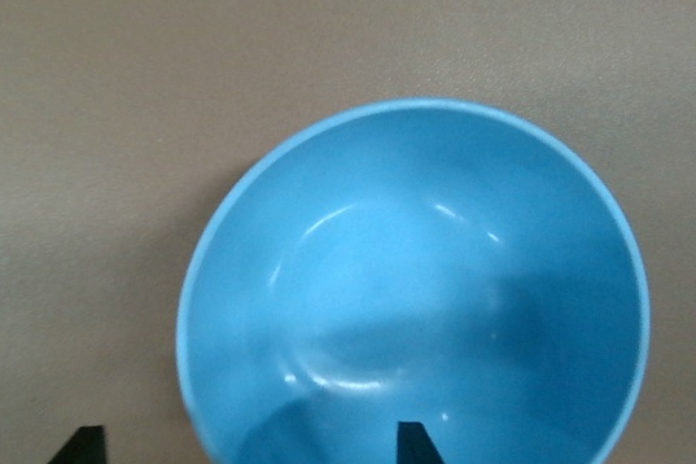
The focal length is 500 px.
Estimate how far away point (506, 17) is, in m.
0.186
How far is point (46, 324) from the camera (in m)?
0.192
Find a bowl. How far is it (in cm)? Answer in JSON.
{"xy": [420, 259], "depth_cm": 18.4}
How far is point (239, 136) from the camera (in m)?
0.187
